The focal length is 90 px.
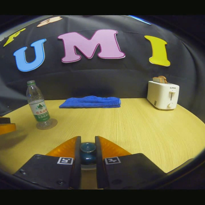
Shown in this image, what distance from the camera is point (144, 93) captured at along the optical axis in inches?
25.69

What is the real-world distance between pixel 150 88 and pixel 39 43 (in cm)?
86.7

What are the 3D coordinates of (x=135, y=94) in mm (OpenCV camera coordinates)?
(250, -72, 657)

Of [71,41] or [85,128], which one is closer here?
[85,128]

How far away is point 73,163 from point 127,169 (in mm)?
48

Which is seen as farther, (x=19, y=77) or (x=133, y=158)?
(x=19, y=77)

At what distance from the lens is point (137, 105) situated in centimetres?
55.3

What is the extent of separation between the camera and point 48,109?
0.527 meters

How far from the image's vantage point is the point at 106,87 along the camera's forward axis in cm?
62.4

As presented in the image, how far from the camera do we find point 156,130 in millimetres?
297

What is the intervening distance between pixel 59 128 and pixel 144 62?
2.155ft

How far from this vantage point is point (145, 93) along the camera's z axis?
64.9 cm

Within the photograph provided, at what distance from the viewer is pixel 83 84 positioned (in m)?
0.609

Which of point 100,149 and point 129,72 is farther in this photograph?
point 129,72

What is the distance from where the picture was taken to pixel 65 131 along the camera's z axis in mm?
322

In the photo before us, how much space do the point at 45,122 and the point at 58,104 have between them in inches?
11.69

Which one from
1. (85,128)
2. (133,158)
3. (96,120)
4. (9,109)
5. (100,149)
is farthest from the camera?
(9,109)

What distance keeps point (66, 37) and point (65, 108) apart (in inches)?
21.33

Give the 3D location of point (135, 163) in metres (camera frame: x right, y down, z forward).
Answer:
(0.033, 0.060, 0.061)

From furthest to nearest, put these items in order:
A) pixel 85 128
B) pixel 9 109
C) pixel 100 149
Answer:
pixel 9 109, pixel 85 128, pixel 100 149

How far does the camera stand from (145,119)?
0.385 metres

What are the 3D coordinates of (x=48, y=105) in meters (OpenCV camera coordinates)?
(-0.398, 0.026, 0.593)

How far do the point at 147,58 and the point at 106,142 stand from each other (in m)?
0.623
